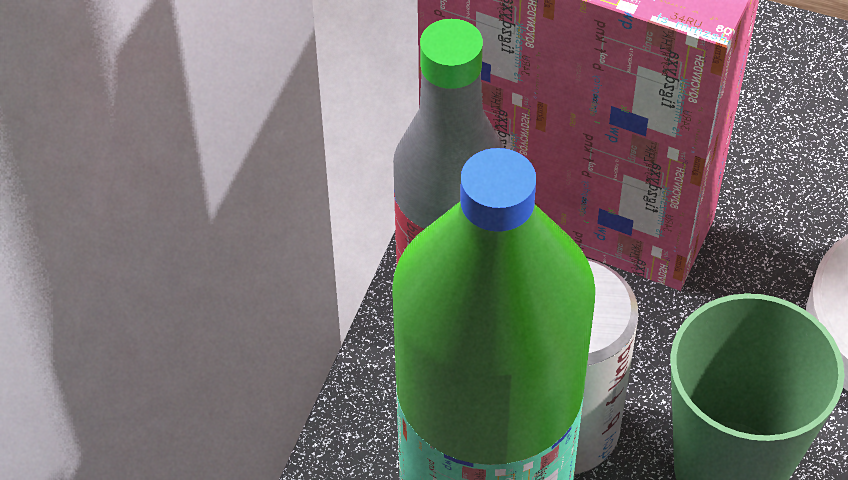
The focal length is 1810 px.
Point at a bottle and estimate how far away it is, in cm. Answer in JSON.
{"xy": [491, 334], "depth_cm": 75.1}
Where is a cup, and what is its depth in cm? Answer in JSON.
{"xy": [750, 388], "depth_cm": 98.4}
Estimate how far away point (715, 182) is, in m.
1.037
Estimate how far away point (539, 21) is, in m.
0.936
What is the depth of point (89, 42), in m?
1.018
